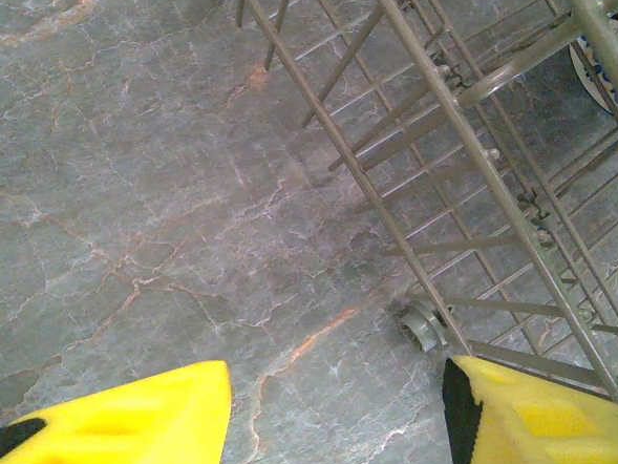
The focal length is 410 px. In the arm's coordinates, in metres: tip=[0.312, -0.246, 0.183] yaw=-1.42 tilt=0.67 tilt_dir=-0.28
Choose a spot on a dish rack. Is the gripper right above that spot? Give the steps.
Dish rack: at (400, 79)
Where the gripper would land: (252, 323)
Error right in the image ≈ 0.104 m
Error up in the image ≈ 0.173 m
Image right, in the arm's axes = (cos(yaw), sin(yaw)) = (cos(-1.42), sin(-1.42)) = (0.150, -0.989)
Image up, in the arm's axes = (-sin(yaw), cos(yaw)) = (0.989, 0.150)
Move = error right × image right + error up × image up = 0.104 × (0.150, -0.989) + 0.173 × (0.989, 0.150) = (0.187, -0.077) m
New position = tip + move = (0.312, -0.246) + (0.187, -0.077) = (0.499, -0.323) m
Distance to move = √(0.187² + (-0.077)²) = 0.202 m
Lined up (within 0.02 m)? 0.202 ≥ 0.02, so no
